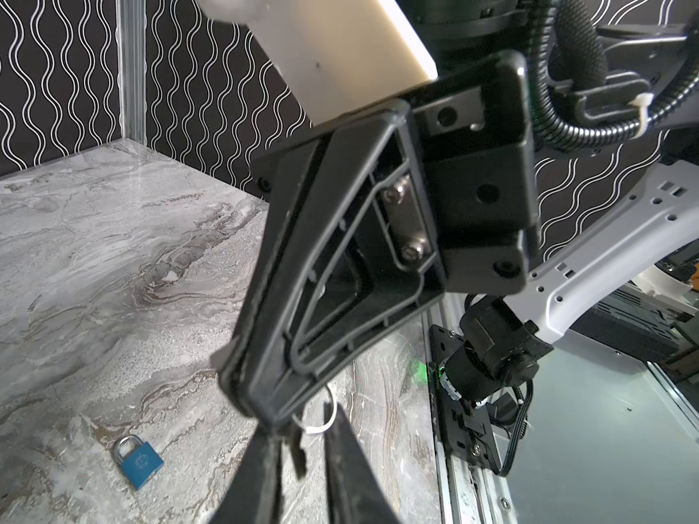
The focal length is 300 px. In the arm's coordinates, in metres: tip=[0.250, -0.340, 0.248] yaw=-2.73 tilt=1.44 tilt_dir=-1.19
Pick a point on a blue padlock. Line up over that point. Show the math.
Blue padlock: pixel (142, 461)
Where the gripper would land: (303, 421)
Offset right in the image: about -0.081 m
Offset up in the image: about 0.068 m (measured in the arm's xy plane; from this camera angle, the point appears below the landing spot)
Image right, in the arm's axes = (cos(yaw), sin(yaw)) = (cos(-2.73), sin(-2.73)) = (-0.916, -0.400)
Image up, in the arm's axes = (-sin(yaw), cos(yaw)) = (0.400, -0.916)
Move = offset right * image right + offset up * image up = -0.081 * (-0.916, -0.400) + 0.068 * (0.400, -0.916) = (0.101, -0.030) m
Target = tip + move = (0.250, -0.340) + (0.101, -0.030) = (0.351, -0.370) m
Distance to move = sqrt(0.101^2 + (-0.030)^2) = 0.105 m
Already lined up (within 0.02 m)? 0.105 >= 0.02, so no
